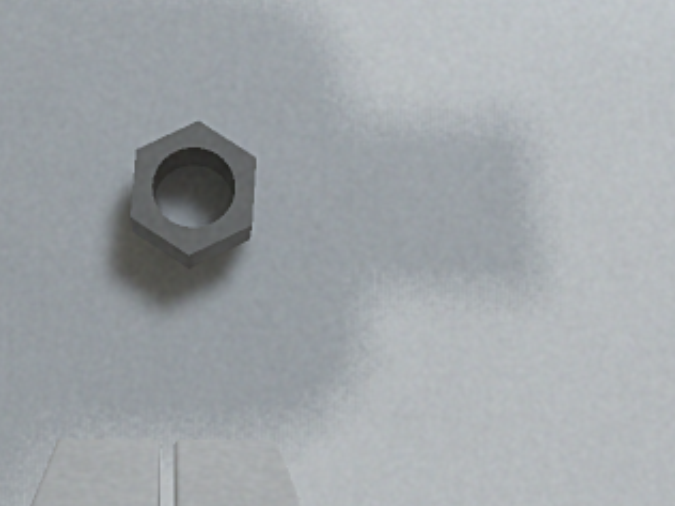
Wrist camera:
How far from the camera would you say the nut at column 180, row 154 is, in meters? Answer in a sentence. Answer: The range from the camera to the nut at column 180, row 154 is 0.193m.
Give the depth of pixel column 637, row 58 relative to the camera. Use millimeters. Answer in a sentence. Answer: In this image, the depth of pixel column 637, row 58 is roughly 209mm.
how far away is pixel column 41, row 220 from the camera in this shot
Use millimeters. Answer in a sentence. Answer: Pixel column 41, row 220 lies at roughly 196mm from the camera.
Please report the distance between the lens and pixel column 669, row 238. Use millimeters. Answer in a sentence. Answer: The camera sees pixel column 669, row 238 at a depth of 204mm.
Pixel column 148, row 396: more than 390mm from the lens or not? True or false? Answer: False.
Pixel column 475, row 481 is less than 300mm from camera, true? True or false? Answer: True.
